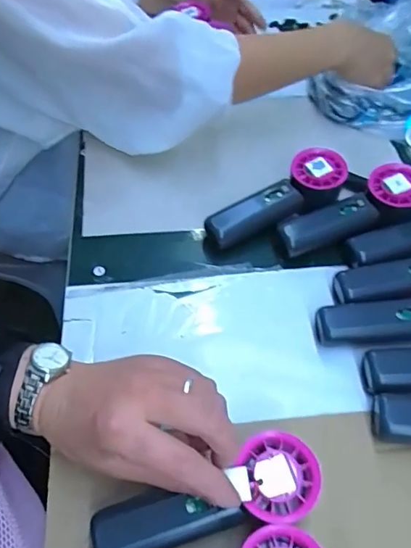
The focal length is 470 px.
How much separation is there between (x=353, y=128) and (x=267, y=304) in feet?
0.955

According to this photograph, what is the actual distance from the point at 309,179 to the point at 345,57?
16.8cm

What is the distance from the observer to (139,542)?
0.311 meters

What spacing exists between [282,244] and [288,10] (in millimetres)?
489

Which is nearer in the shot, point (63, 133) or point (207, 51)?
point (207, 51)

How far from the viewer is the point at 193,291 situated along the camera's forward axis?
18.14 inches

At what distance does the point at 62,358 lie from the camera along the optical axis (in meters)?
0.341

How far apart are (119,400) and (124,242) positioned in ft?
0.766

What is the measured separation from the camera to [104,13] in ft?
1.378

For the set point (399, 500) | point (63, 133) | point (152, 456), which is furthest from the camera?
point (63, 133)

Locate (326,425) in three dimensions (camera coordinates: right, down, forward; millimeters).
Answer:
(99, 124, 390)

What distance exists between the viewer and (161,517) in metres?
0.317

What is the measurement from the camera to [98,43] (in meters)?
0.433

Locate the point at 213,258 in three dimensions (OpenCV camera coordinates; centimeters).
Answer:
(0.8, -1.6, 47.7)

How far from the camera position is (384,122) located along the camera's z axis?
0.587 metres

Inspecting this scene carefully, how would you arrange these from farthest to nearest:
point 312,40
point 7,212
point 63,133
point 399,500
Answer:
1. point 7,212
2. point 63,133
3. point 312,40
4. point 399,500

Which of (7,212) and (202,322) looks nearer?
(202,322)

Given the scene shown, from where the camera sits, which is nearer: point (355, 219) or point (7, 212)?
point (355, 219)

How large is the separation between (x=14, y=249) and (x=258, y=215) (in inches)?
17.74

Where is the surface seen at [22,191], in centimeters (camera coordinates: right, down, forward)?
(-26.0, -11.7, 66.1)

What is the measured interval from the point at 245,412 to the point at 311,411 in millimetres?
55

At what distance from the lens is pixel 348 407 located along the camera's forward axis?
400 millimetres

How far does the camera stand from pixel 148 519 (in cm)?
31.7
